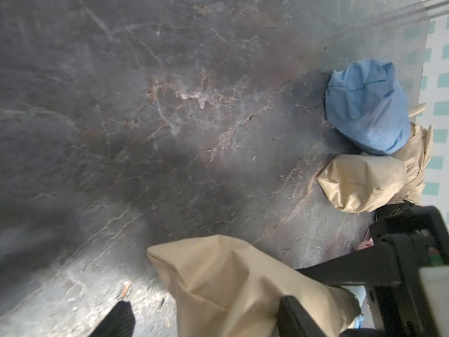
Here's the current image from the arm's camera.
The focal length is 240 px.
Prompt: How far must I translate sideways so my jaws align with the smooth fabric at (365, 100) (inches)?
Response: Right: 5.8 in

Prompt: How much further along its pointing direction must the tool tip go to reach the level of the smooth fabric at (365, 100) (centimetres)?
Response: 16.3 cm

